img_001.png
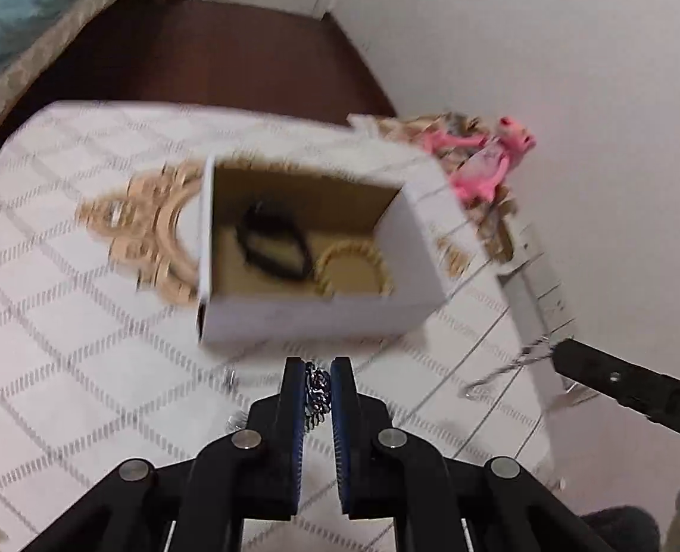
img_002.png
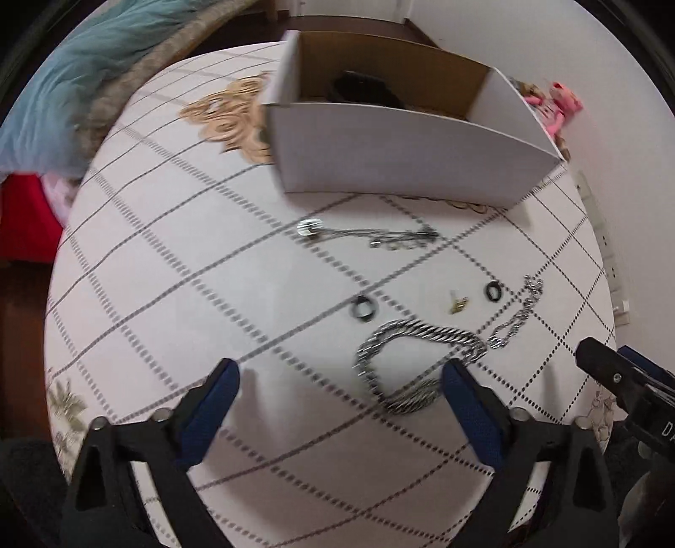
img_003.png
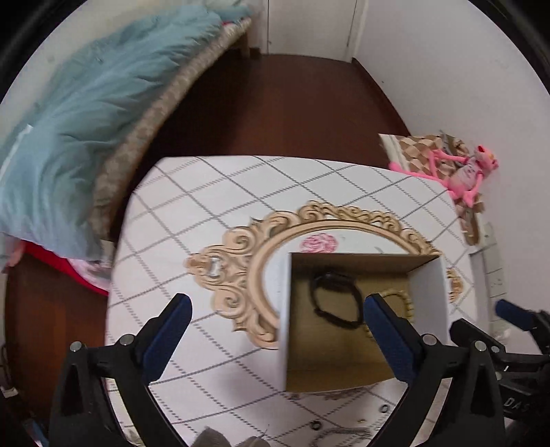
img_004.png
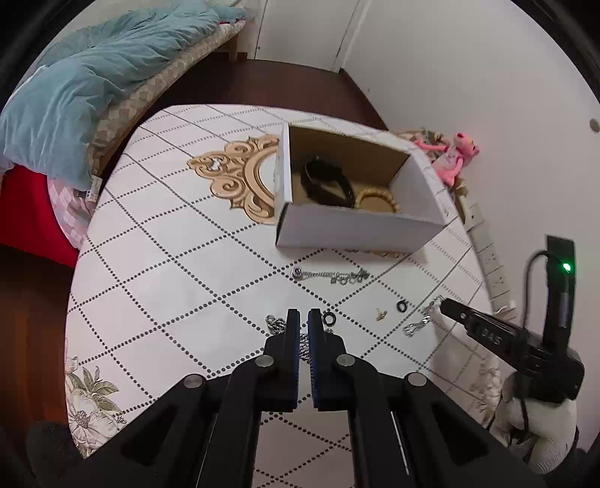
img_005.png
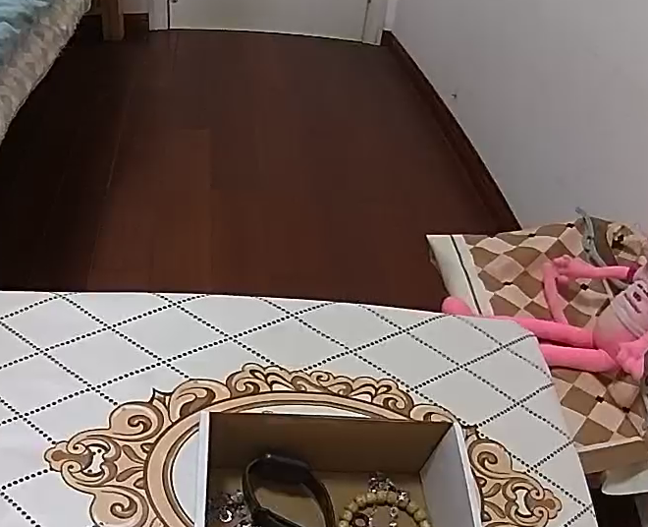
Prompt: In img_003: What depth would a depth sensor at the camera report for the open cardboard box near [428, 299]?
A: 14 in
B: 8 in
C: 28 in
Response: B

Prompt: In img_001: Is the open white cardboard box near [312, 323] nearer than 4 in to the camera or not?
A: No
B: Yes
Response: A

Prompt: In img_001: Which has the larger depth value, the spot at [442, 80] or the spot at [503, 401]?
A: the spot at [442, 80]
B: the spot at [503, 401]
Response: A

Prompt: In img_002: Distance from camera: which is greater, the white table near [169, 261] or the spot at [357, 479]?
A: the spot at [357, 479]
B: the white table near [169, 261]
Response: B

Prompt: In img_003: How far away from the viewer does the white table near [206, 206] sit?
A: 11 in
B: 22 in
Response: A

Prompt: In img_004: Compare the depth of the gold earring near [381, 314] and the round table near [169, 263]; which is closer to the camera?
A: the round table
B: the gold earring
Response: A

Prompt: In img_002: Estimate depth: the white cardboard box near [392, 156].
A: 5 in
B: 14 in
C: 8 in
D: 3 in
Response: A

